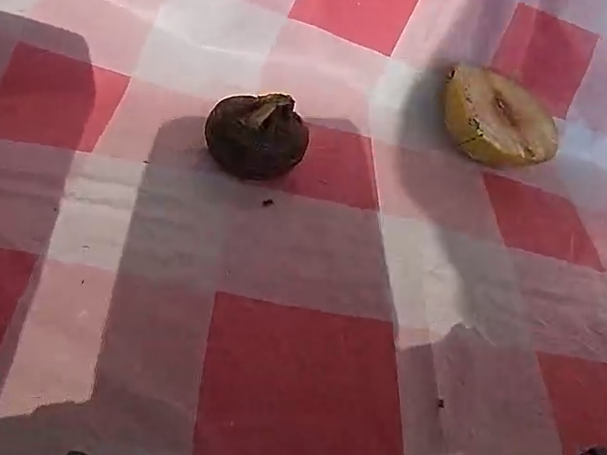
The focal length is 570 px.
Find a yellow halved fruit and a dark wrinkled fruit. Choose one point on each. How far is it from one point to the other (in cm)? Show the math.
Yellow halved fruit: at (500, 115), depth ~ 26.1 cm
Dark wrinkled fruit: at (257, 136), depth ~ 19.8 cm
Difference in the image plane ~ 11.3 cm
Depth difference = 26.1 - 19.8 = 6.3 cm
Total distance = sqrt(difference in the image plane**2 + depth difference**2) = sqrt(11.3**2 + 6.3**2) = 12.9 cm
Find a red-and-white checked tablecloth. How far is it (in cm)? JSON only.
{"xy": [296, 384], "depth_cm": 15.7}
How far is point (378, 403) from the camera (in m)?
0.16
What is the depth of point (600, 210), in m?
0.29
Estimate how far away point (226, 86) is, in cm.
24.5
